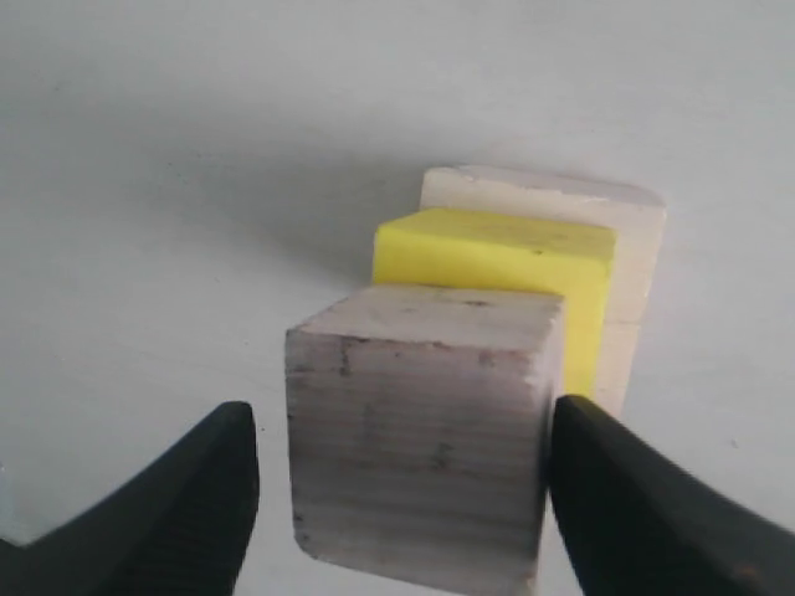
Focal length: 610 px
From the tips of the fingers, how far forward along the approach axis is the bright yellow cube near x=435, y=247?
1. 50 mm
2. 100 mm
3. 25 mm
1. 50 mm
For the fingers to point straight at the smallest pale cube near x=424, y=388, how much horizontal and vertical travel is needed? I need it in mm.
Right by 4 mm, up by 14 mm
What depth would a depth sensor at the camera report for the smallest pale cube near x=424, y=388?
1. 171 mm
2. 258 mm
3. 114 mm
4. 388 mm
3. 114 mm
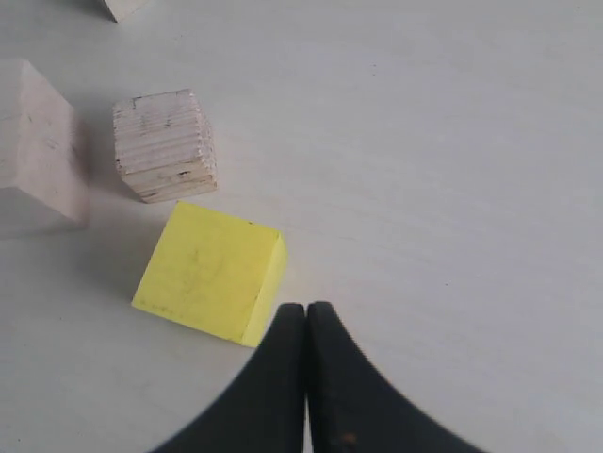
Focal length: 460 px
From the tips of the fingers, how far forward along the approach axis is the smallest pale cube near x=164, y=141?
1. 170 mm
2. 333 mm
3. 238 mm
1. 170 mm
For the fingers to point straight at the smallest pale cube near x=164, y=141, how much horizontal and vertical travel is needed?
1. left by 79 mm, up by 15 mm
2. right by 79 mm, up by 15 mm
1. left by 79 mm, up by 15 mm
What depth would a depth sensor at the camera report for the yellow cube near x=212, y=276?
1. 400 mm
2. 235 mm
2. 235 mm
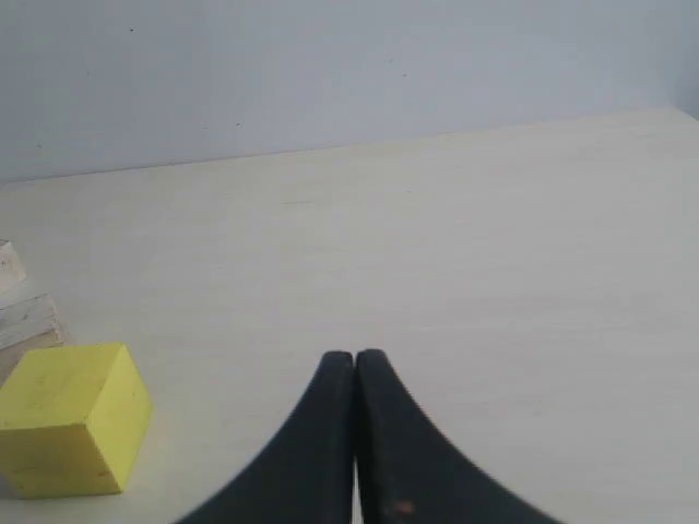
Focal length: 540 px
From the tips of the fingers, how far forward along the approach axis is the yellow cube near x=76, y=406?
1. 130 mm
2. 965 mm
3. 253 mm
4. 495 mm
1. 130 mm
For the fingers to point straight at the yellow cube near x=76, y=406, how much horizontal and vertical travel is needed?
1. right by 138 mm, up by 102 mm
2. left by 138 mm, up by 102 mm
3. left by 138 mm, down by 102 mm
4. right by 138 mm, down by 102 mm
3. left by 138 mm, down by 102 mm
